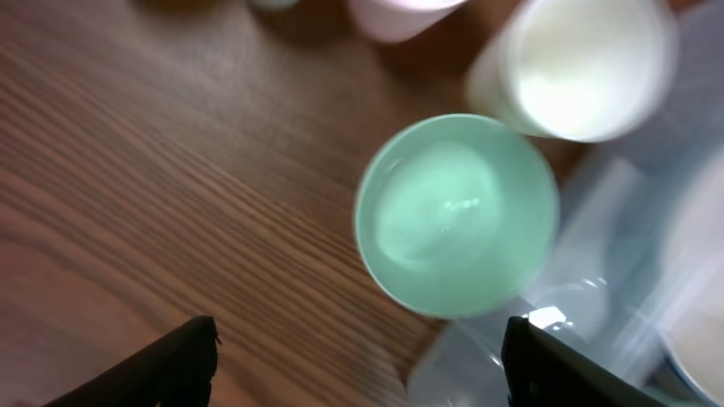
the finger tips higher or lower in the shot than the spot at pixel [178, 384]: higher
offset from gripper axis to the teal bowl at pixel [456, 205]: 6.6 centimetres right and 4.2 centimetres down
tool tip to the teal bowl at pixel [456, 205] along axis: 16.1 centimetres
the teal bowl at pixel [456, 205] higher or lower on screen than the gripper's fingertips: higher
